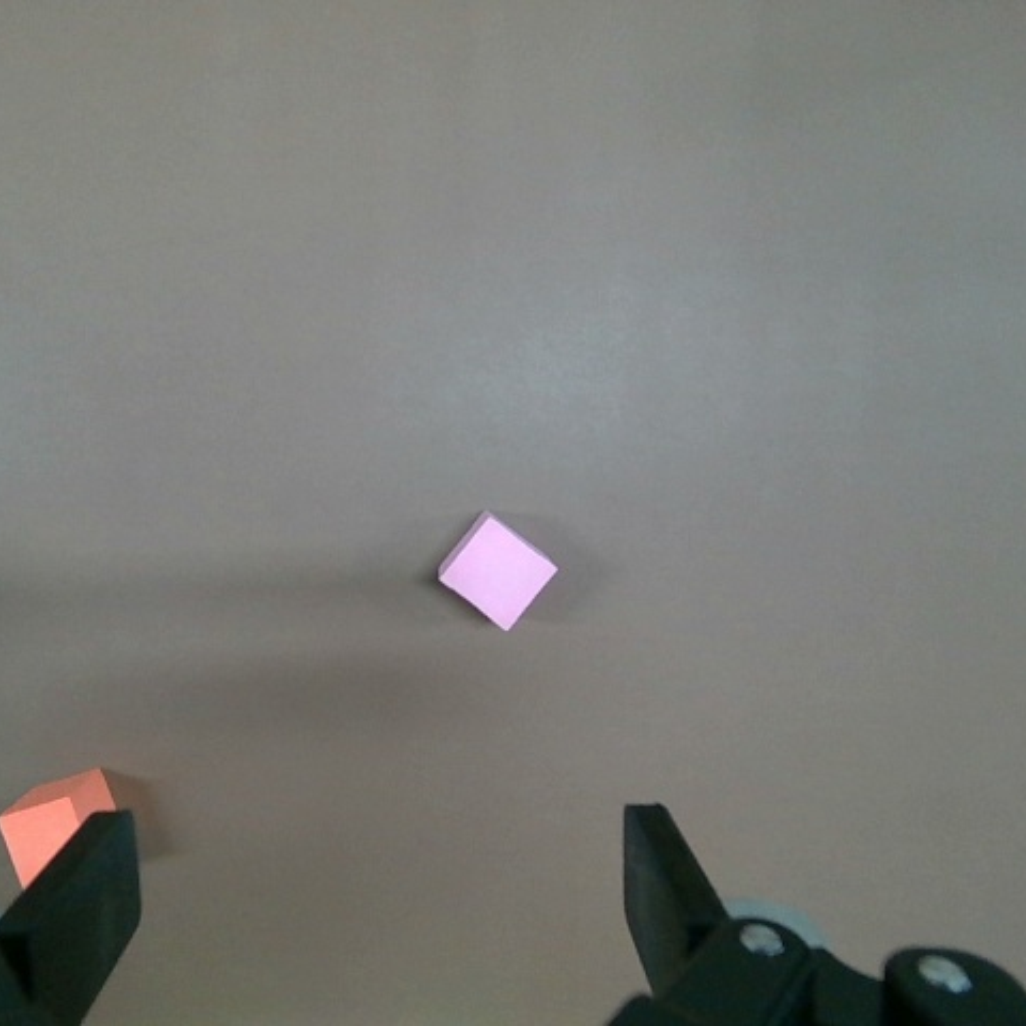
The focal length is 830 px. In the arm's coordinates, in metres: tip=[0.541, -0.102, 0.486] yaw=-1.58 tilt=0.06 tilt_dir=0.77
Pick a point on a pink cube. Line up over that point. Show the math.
Pink cube: pixel (496, 567)
Spot straight below the gripper: (445, 548)
Offset right in the picture ≈ 0.038 m
Offset up in the picture ≈ -0.008 m
Picture right, in the arm's axes = (cos(yaw), sin(yaw)) = (cos(-1.58), sin(-1.58)) = (-0.009, -1.000)
Picture up, in the arm's axes = (-sin(yaw), cos(yaw)) = (1.000, -0.009)
Move = offset right * picture right + offset up * picture up = 0.038 * (-0.009, -1.000) + (-0.008) * (1.000, -0.009) = (-0.008, -0.038) m
New position = tip + move = (0.541, -0.102) + (-0.008, -0.038) = (0.533, -0.140) m
Distance to move = sqrt((-0.008)^2 + (-0.038)^2) = 0.039 m
Lined up already (within 0.02 m)? 0.039 >= 0.02, so no
